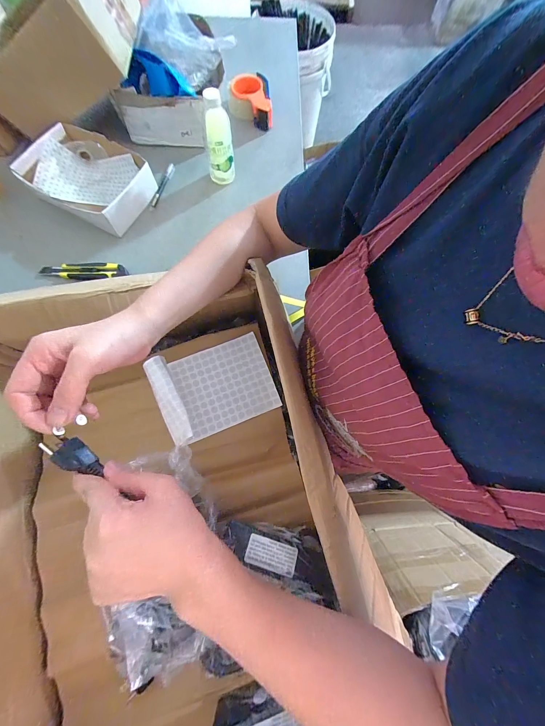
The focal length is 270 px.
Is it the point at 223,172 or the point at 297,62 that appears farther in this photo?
the point at 297,62

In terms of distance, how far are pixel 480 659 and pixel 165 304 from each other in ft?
1.272

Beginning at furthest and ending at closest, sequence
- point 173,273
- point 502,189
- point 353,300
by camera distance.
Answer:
point 173,273
point 353,300
point 502,189

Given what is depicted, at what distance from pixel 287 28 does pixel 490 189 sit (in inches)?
46.82

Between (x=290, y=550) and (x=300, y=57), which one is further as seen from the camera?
(x=300, y=57)

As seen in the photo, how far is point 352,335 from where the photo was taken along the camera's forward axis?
24.0 cm

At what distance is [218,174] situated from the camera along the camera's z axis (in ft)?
2.064

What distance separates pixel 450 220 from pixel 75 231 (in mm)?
743

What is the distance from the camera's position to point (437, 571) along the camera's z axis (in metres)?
0.428

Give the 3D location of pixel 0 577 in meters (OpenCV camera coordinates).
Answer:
(-0.310, 0.246, 0.313)

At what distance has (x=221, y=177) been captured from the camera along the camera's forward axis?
640 mm

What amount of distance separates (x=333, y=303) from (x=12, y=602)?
0.495 m

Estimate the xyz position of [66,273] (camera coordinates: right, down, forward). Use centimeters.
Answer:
(-43.1, -18.8, 57.4)

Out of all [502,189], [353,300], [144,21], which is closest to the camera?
[502,189]

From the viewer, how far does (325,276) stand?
274 millimetres

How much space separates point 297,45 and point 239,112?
502mm

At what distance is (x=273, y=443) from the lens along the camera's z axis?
0.419 m

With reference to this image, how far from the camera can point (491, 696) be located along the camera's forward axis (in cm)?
17.2

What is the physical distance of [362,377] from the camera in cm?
23.6

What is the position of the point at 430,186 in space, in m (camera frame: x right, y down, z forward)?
(0.109, -0.123, 0.190)

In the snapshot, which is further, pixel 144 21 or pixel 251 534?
pixel 144 21

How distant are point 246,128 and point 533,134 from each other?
0.756 meters

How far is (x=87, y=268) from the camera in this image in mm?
576
